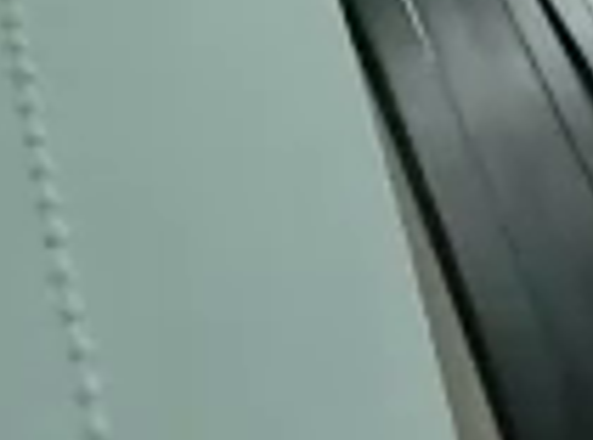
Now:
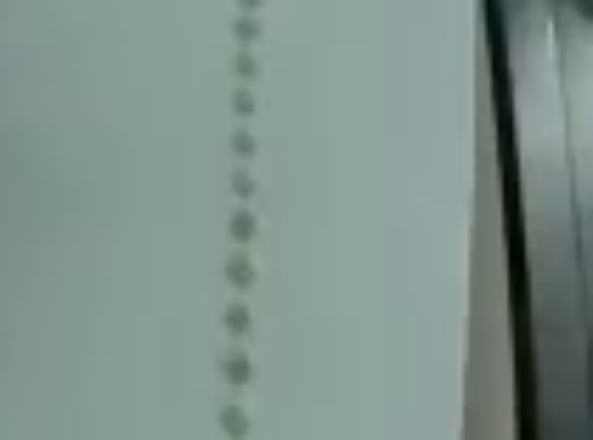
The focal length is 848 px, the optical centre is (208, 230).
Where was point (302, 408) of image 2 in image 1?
out of view
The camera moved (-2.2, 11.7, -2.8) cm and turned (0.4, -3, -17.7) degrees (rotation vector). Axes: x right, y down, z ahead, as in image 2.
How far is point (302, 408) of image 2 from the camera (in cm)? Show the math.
In image 1: out of view, so can't triangulate
Depth ≈ 25.2 cm
